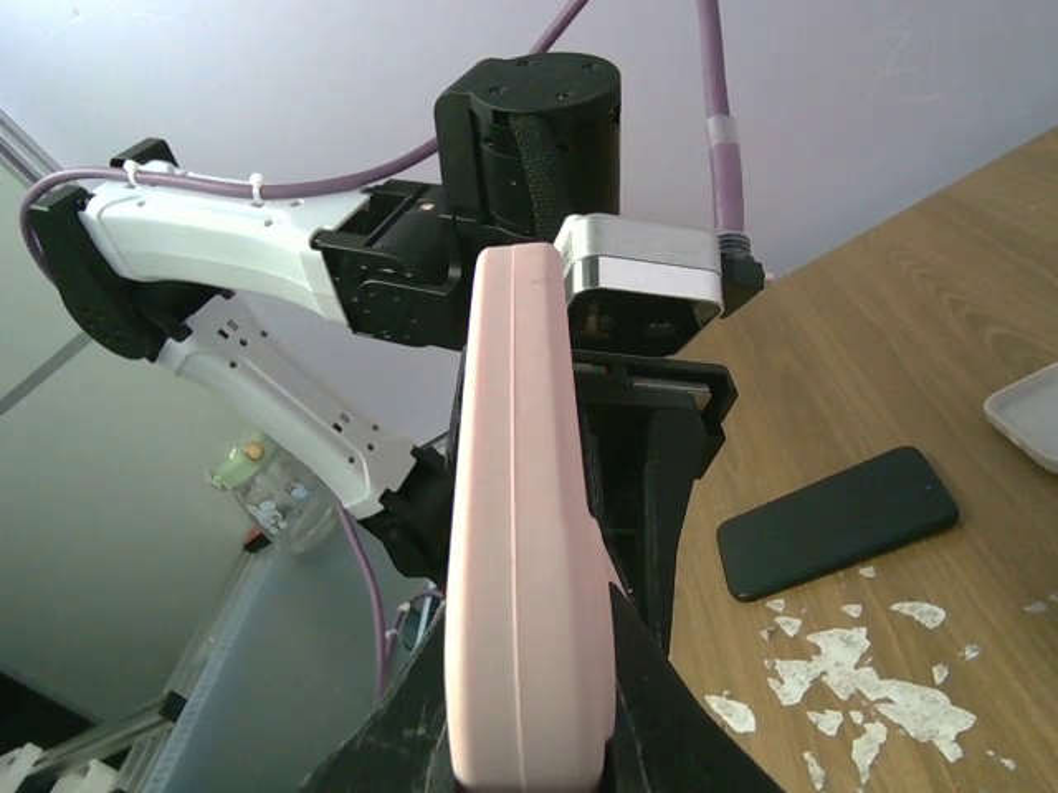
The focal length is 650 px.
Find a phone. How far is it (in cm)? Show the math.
Pixel: (886, 503)
Edge pixels: (723, 566), (940, 481)
Span in the image = sqrt((940 - 723)**2 + (566 - 481)**2) = 233 px
Physical span ~ 14.6 cm
Distance = focal length * physical span / span in the image = 650 * 14.6 / 233 = 40.7 cm
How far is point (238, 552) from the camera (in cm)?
106.0
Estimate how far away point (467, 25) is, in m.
0.620
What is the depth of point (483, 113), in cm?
23.6
